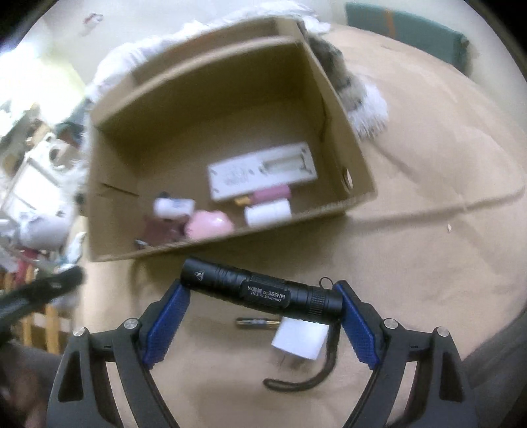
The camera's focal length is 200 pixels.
depth of the black flashlight near x=242, y=287 - 0.101 m
the black flashlight near x=242, y=287 width - 0.019 m
depth reading for the cardboard box near x=247, y=87 - 0.215 m
